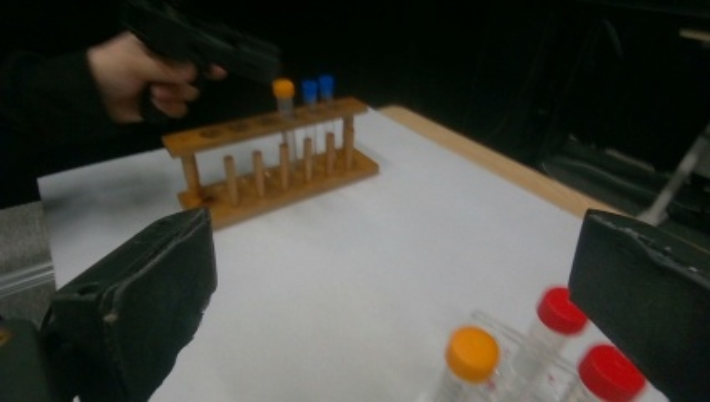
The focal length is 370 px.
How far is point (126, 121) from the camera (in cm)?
35.8
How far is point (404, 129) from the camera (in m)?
0.62
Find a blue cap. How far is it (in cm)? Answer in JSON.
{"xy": [308, 86], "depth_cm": 40.8}
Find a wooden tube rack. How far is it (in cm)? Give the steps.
Pixel: (262, 190)
Edge pixels: (187, 182), (354, 146)
Span in the image = sqrt((354 - 187)^2 + (182 - 146)^2) = 171 px
Real span ≈ 19.8 cm
Distance from the camera = focal length * real span / span in the image = 370 * 19.8 / 171 = 42.8 cm
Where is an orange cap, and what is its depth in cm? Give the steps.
Pixel: (471, 350)
Edge pixels: (465, 378), (480, 328)
Span in the image = sqrt((480 - 465)^2 + (378 - 328)^2) = 52 px
Real span ≈ 2.1 cm
Distance from the camera = focal length * real span / span in the image = 370 * 2.1 / 52 = 14.9 cm
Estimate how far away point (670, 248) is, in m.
0.07
